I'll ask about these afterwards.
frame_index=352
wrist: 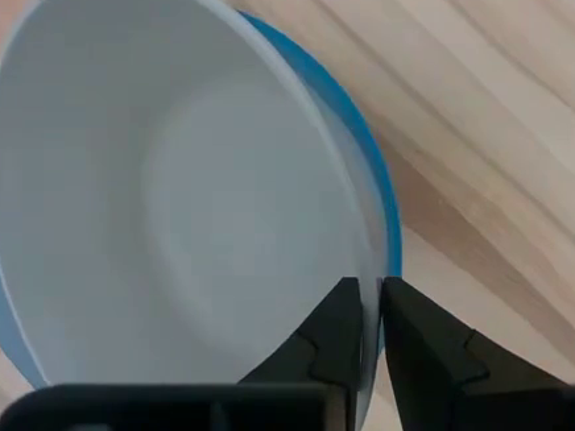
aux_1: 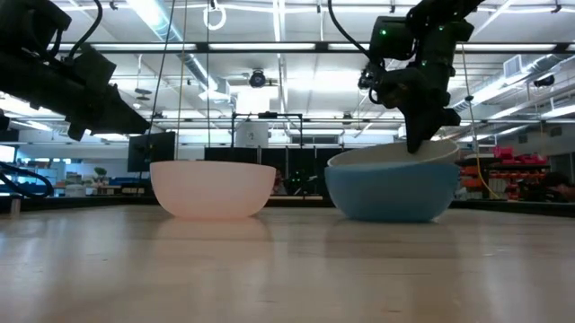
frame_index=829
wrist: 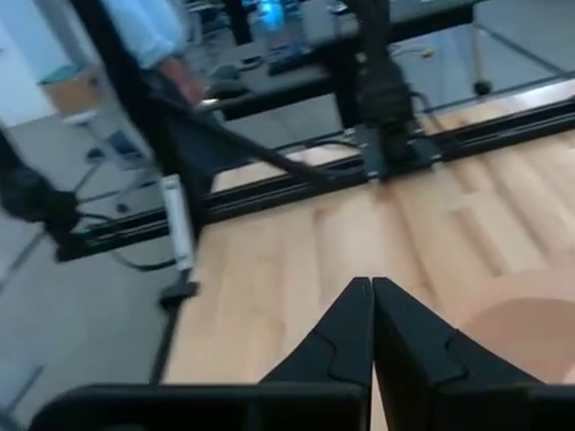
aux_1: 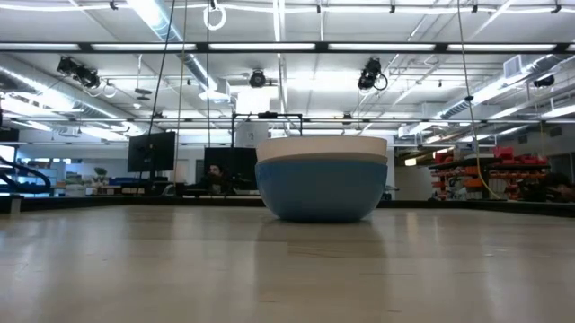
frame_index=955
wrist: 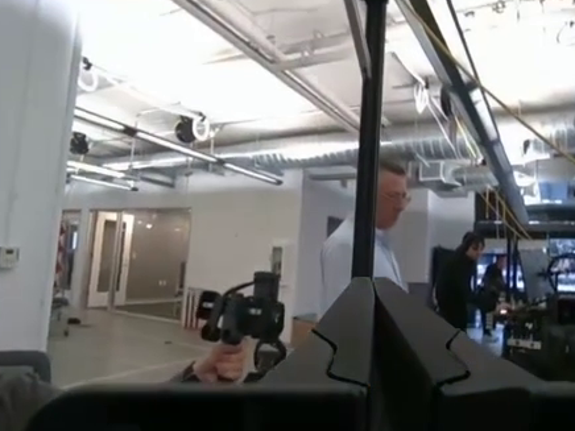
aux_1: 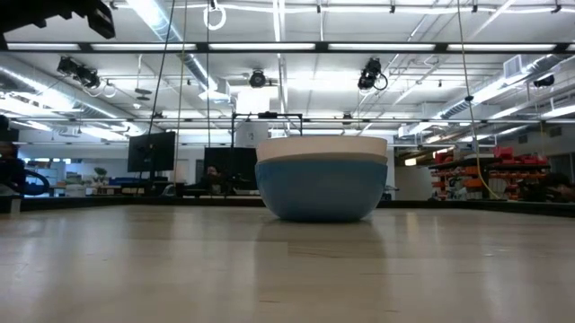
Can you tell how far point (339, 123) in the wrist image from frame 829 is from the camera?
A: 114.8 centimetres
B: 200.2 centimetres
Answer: A: 114.8 centimetres
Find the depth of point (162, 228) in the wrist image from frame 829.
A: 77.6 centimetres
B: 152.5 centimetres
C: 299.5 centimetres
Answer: A: 77.6 centimetres
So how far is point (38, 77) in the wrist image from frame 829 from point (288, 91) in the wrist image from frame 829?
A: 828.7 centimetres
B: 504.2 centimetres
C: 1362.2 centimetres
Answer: B: 504.2 centimetres
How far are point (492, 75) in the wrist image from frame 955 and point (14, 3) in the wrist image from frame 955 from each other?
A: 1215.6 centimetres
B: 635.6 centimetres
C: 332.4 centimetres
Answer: C: 332.4 centimetres
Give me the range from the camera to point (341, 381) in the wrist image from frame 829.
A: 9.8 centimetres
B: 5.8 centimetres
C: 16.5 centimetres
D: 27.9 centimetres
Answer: B: 5.8 centimetres
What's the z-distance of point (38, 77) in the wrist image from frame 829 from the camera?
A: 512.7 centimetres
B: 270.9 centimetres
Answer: A: 512.7 centimetres
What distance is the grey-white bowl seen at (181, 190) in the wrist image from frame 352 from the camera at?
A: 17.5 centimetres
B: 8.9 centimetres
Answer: A: 17.5 centimetres
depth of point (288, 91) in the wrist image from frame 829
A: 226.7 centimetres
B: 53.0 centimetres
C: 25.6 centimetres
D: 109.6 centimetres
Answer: D: 109.6 centimetres
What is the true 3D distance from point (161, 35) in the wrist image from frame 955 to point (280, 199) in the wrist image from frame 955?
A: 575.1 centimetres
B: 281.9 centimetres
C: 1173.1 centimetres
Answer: B: 281.9 centimetres
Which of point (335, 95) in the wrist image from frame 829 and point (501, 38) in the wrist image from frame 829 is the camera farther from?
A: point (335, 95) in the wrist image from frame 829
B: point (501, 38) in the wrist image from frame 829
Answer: B: point (501, 38) in the wrist image from frame 829
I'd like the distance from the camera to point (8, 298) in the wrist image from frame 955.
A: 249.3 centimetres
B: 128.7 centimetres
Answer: A: 249.3 centimetres
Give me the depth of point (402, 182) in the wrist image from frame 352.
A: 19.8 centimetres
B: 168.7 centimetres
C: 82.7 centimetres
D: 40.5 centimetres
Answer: A: 19.8 centimetres
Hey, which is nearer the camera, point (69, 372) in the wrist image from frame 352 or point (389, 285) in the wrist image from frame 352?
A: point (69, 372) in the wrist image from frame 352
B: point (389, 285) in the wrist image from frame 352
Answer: B: point (389, 285) in the wrist image from frame 352
